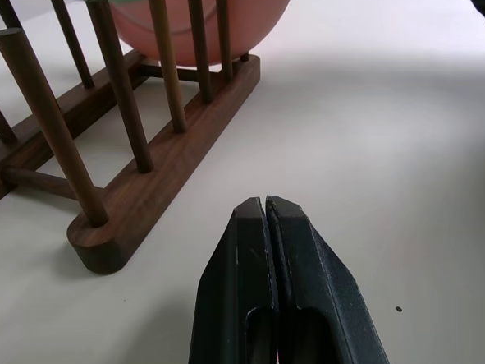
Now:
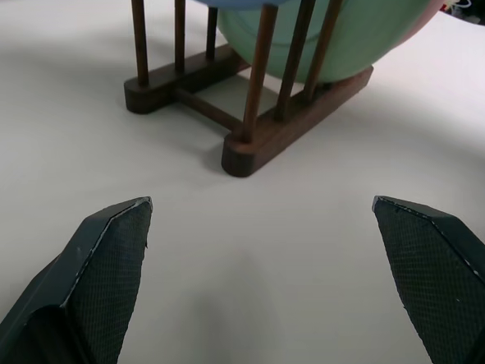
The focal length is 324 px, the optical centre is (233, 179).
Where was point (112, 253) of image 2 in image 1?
on the gripper
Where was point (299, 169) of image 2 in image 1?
[193, 226]
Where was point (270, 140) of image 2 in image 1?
[135, 208]
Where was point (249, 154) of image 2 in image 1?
[105, 243]
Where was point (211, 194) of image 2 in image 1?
[70, 317]
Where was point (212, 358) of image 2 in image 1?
out of view
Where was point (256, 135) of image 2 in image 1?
[114, 209]
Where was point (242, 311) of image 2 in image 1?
out of view
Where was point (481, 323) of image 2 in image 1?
on the gripper
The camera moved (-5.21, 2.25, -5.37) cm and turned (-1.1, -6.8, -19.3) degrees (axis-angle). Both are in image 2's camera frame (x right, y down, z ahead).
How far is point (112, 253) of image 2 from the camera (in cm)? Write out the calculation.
Same point in image 1: it moves with the camera, so can't triangulate
Depth by eye ≈ 7.3 cm
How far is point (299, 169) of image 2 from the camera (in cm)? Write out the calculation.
Same point in image 1: (193, 226)
Lens distortion: small
With the camera's turn undone = (193, 226) rotated by (1.1, 6.8, 19.3) degrees = (219, 210)
Disparity in x = 219 - 299 = -80 px
Pixels from centre = 219 - 233 = -14 px
Depth = (focal length × move right - pixels from centre × move ahead) / disparity = (324 × (-5.21) - (-14) × (-5.37)) / (-80) = (-1688.04 - 75.18) / (-80) = -1763.22 / (-80) = 22.0 cm
